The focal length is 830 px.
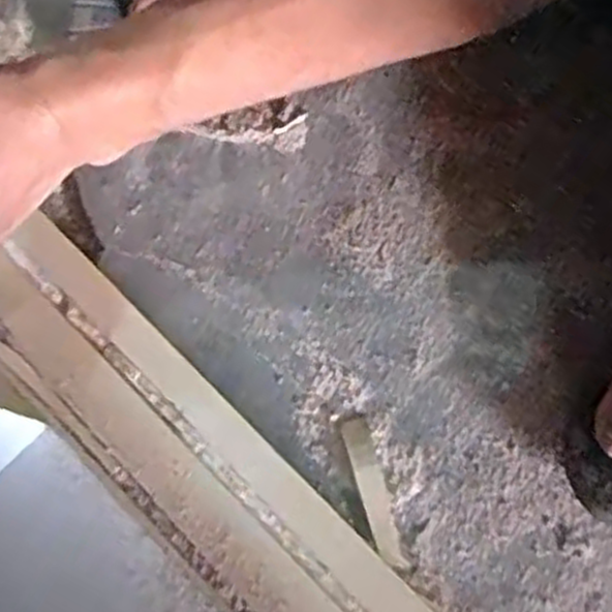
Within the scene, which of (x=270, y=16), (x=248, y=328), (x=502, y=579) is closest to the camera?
(x=270, y=16)

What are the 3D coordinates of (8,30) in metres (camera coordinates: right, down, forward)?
(-0.195, -0.182, 0.548)

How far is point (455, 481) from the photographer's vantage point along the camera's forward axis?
0.45 m

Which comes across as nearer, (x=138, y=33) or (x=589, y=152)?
(x=138, y=33)

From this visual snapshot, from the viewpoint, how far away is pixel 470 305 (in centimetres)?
47.5

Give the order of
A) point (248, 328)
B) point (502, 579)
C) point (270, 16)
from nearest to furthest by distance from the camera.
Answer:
point (270, 16)
point (502, 579)
point (248, 328)

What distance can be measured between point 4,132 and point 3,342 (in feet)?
0.49

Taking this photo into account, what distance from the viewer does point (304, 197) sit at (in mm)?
503

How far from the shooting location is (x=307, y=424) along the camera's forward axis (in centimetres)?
46.2

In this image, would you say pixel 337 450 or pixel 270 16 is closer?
pixel 270 16

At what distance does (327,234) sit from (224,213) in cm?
6.3

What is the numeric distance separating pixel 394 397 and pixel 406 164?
0.466 ft

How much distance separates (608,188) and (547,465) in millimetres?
157

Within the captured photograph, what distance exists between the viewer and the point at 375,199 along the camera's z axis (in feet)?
1.63

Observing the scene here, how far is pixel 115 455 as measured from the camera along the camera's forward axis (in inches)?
17.11

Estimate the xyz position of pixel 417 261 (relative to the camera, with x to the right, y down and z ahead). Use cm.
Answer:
(6.5, -2.6, 48.4)

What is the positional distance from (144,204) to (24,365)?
11.9 cm

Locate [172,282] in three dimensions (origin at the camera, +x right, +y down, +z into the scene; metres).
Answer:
(-0.078, -0.014, 0.490)

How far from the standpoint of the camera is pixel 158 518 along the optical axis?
428mm

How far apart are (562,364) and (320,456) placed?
0.14 meters

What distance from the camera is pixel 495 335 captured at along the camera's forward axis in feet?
1.54

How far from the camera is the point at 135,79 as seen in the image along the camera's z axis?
0.33m
